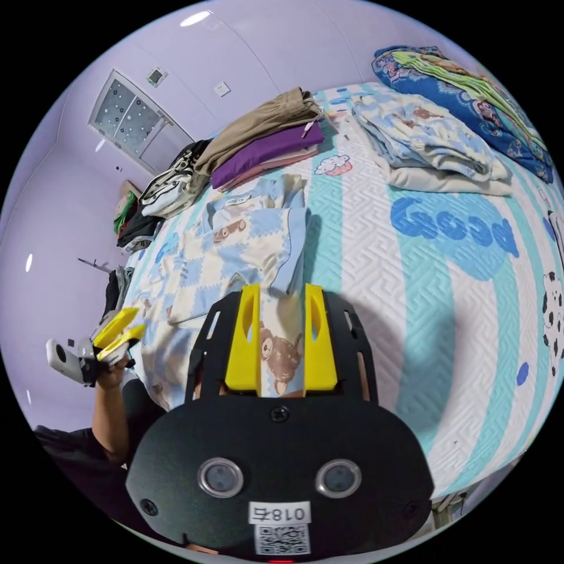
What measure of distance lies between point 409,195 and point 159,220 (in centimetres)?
85.6

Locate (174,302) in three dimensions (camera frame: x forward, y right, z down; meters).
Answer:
(0.324, -0.246, 0.033)

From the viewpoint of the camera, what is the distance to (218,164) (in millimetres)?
355

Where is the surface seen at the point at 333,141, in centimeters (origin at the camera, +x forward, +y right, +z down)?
(29.3, 11.9, -34.5)

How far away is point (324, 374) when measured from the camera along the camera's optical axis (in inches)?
2.44

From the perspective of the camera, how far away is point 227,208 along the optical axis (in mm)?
365

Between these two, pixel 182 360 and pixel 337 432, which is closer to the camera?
pixel 337 432

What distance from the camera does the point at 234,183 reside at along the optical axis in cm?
38.9

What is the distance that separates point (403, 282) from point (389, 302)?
0.100ft

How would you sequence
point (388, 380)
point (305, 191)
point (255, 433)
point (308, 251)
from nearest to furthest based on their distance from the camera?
point (255, 433) < point (388, 380) < point (308, 251) < point (305, 191)

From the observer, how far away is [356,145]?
25.9cm

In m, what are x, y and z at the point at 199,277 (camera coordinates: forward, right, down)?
(0.319, -0.175, -0.020)

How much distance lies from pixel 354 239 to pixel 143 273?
70.3cm

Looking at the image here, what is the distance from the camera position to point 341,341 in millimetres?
75

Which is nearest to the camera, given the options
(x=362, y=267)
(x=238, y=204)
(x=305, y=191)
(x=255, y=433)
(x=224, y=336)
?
(x=255, y=433)

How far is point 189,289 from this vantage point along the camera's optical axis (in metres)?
0.318

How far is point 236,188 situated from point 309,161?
0.210m

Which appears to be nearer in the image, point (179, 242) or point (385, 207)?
point (385, 207)

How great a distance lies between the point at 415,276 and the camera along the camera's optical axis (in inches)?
6.12

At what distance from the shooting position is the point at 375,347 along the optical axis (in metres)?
0.152

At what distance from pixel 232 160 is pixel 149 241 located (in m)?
0.529

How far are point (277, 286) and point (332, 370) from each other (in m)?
0.138

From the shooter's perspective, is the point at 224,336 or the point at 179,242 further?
the point at 179,242
